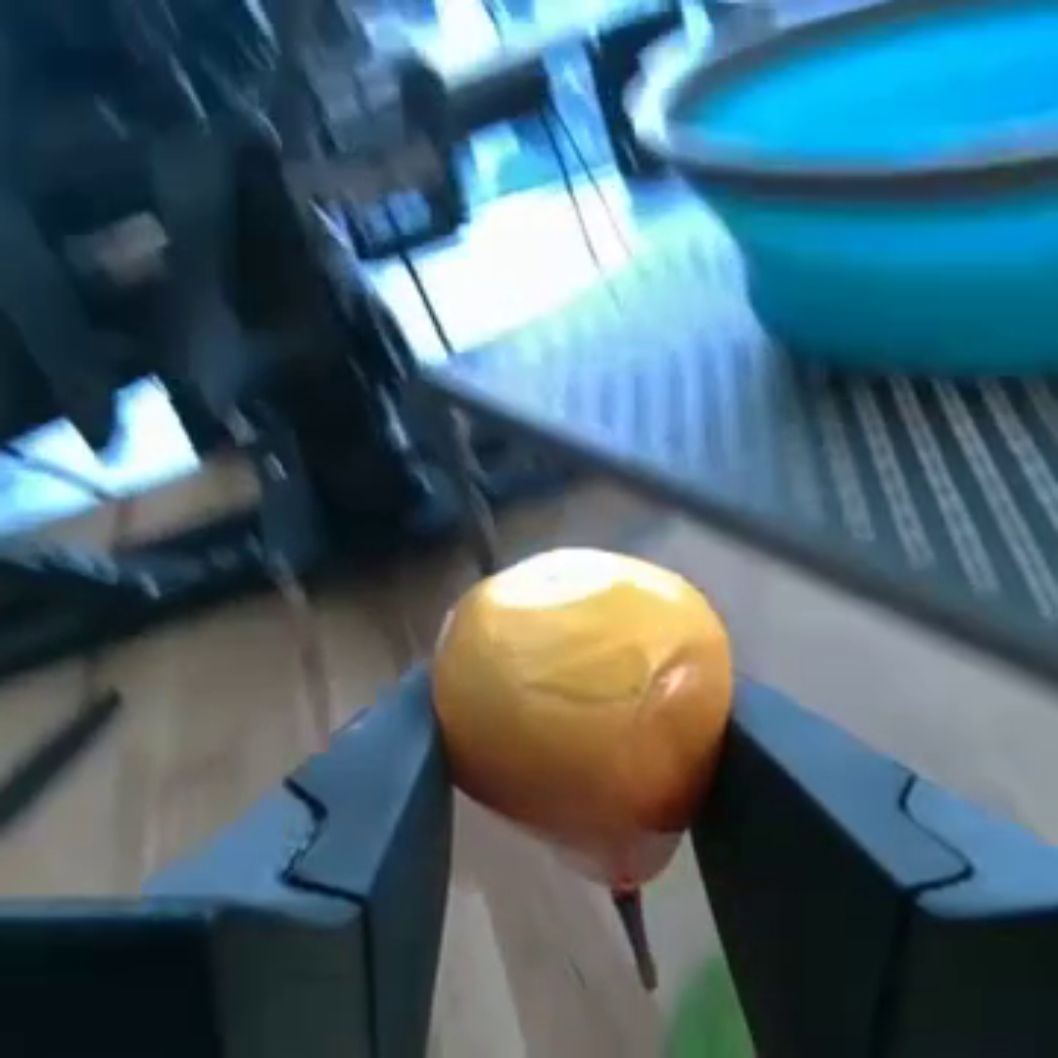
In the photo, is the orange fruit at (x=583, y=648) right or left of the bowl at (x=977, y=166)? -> Left
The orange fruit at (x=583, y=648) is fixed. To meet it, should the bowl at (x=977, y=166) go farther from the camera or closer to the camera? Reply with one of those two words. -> Closer
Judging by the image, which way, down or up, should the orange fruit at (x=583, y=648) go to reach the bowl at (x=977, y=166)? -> Up
